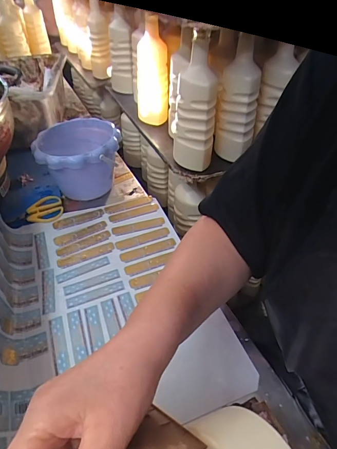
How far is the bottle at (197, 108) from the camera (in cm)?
62.8
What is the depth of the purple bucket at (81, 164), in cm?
65.6
